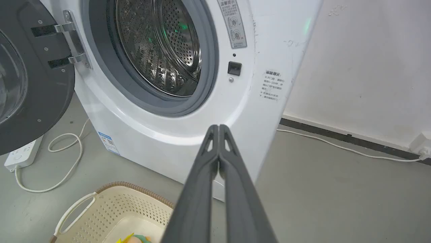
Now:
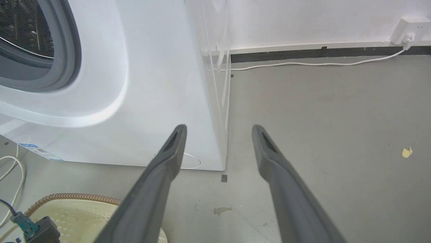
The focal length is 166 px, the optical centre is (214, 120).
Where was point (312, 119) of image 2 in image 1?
[326, 193]
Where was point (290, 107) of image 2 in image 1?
[309, 176]
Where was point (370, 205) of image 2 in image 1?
out of view
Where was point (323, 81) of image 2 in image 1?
[343, 163]
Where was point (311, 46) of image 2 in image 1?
[339, 130]
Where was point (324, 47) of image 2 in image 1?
[349, 135]
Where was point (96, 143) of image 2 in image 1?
[162, 155]
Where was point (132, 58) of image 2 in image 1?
[234, 125]
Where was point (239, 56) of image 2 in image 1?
hidden
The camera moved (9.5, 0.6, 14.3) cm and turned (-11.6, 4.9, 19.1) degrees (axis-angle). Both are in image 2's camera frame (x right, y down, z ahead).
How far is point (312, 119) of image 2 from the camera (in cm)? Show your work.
Same point in image 1: (326, 193)
Lens distortion: small
With the camera's turn undone = (326, 193) rotated by (11.6, -4.9, -19.1) degrees = (313, 120)
Shift in x = 313 - 312 = 1 px, too small to triangulate
Depth: about 53.5 cm
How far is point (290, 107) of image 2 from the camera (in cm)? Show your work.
Same point in image 1: (309, 176)
Lens distortion: small
With the camera's turn undone = (309, 176) rotated by (11.6, -4.9, -19.1) degrees = (296, 110)
Shift in x = 296 - 290 = 6 px, too small to triangulate
Depth: about 57.6 cm
